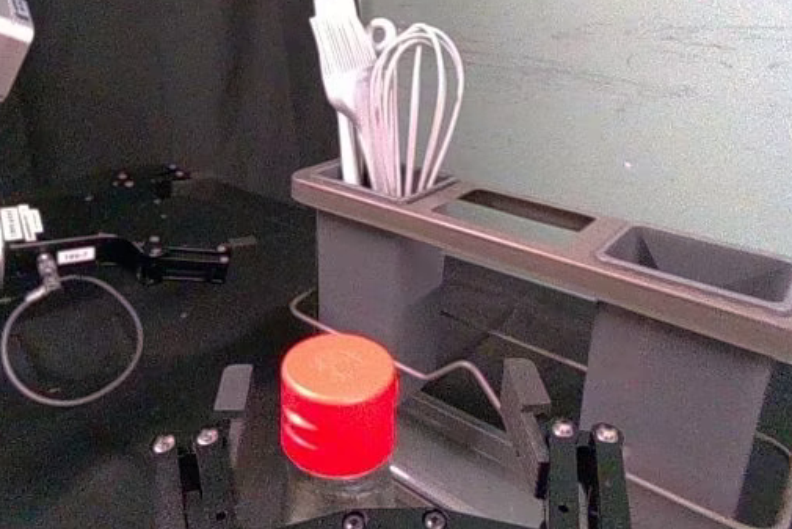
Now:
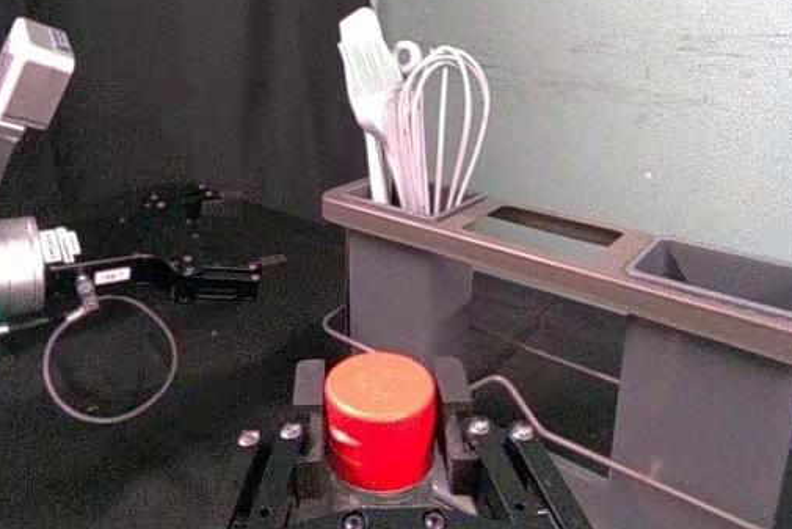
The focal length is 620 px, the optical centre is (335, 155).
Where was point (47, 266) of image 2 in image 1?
[7, 244]
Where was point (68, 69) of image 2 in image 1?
[26, 39]
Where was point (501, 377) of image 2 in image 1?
[468, 363]
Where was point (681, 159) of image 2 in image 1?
[659, 149]
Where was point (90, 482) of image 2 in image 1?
[48, 465]
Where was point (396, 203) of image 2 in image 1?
[366, 184]
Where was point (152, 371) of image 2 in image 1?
[118, 352]
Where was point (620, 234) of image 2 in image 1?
[592, 219]
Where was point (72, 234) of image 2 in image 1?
[35, 212]
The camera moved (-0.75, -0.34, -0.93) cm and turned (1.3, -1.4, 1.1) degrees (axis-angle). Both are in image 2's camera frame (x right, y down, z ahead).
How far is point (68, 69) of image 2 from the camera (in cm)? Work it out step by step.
In image 1: (26, 39)
Lens distortion: small
Without the rotation = (26, 39) rotated by (-1.3, 1.4, -1.1) degrees = (44, 60)
Disparity in x = 44 − 68 = -24 px
Pixels from centre = 44 − 335 = -291 px
Depth = (focal length × move right − pixels from centre × move ahead) / disparity = (620 × (-0.75) − (-291) × (-0.93)) / (-24) = (-465 − 270.63) / (-24) = -735.63 / (-24) = 30.7 cm
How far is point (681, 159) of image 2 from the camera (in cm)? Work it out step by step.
In image 1: (659, 149)
Lens distortion: small
Without the rotation = (659, 149) rotated by (-1.3, 1.4, -1.1) degrees = (678, 157)
Disparity in x = 678 − 681 = -3 px, too small to triangulate
Depth ≈ 74.6 cm
